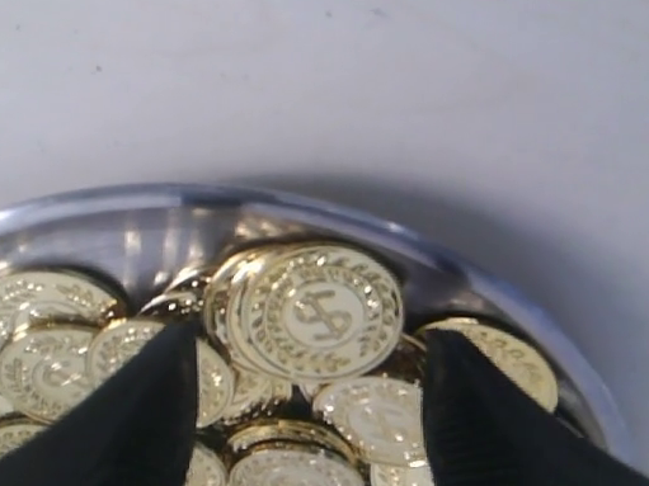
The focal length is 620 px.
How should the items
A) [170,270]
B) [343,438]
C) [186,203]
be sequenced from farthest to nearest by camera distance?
[343,438]
[170,270]
[186,203]

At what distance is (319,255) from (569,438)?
2.23 inches

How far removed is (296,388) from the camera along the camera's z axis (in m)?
0.147

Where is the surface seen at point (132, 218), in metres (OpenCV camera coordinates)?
(-0.037, -0.005, 0.121)

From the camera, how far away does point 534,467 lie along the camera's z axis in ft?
0.244

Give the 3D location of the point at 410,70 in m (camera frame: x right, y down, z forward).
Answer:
(0.016, -0.032, 0.113)

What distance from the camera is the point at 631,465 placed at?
0.146 m

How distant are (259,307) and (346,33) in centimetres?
5.7

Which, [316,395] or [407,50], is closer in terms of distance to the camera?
[407,50]

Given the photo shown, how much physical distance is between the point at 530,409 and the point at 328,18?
2.79 inches

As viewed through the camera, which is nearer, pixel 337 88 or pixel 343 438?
pixel 337 88

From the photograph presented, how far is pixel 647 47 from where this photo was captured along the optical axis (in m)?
0.111

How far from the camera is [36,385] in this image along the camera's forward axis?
0.147 metres

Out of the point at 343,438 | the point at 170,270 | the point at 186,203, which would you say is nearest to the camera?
the point at 186,203

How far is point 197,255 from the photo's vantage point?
0.130 meters

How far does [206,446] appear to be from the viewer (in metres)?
0.153

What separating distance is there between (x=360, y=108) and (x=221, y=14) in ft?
0.099

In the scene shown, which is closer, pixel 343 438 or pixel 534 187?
pixel 534 187

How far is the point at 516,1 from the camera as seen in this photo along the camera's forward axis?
0.350ft

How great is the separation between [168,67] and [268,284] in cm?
4.6

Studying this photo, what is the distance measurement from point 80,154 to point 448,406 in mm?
83

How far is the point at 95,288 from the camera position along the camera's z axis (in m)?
0.132

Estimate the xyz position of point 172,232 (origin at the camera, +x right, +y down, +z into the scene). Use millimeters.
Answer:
(-31, -2, 126)
